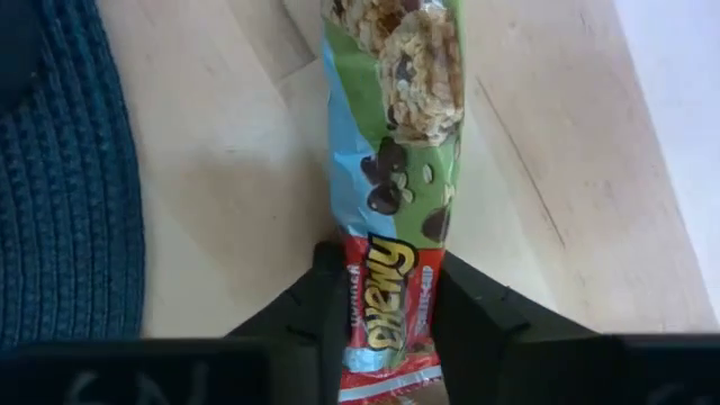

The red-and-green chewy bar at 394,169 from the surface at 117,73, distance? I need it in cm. About 7.4 cm.
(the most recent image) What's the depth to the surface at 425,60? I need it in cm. About 6.6 cm.
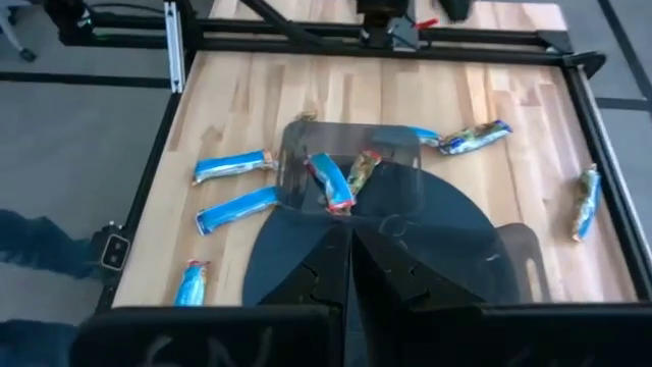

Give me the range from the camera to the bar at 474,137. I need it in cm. About 55.3 cm.
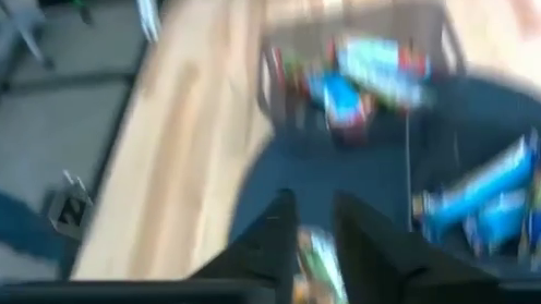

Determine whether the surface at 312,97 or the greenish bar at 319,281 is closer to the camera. The greenish bar at 319,281.
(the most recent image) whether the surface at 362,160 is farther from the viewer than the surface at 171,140 No.
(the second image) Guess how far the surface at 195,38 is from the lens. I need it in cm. About 65.0 cm.
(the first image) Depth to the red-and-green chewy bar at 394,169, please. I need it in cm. About 7.5 cm.
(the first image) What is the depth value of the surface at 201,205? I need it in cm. About 10.1 cm.
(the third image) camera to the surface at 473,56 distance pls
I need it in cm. About 40.6 cm.
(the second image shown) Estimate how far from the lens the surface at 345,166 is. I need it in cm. About 53.5 cm.
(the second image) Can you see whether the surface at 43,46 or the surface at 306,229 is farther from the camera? The surface at 43,46.
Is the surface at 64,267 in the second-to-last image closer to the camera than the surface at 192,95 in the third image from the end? No.
